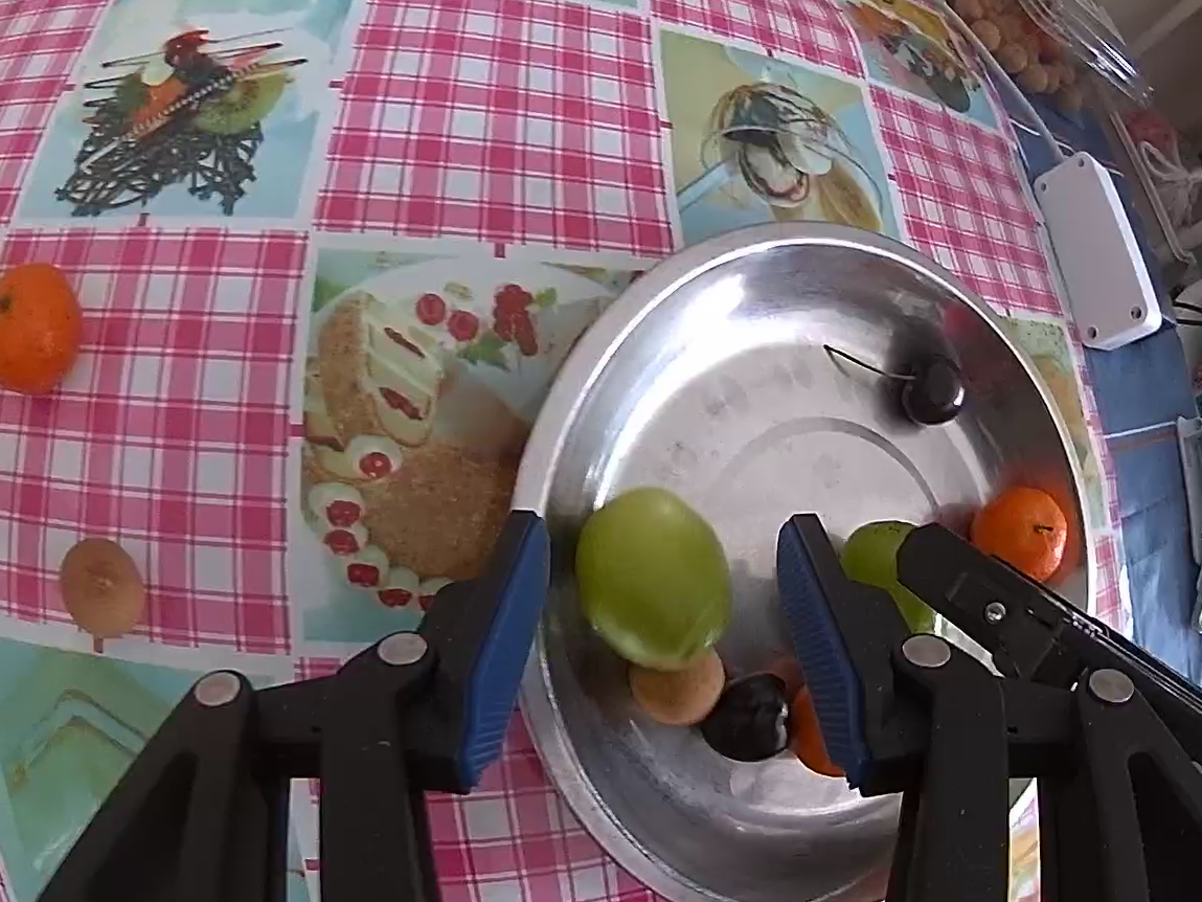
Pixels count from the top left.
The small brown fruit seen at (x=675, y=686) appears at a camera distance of 0.154 m.
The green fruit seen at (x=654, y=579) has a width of 0.037 m.
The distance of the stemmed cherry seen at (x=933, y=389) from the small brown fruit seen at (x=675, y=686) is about 0.146 m.
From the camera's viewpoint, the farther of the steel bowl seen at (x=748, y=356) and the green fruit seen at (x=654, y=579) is the steel bowl.
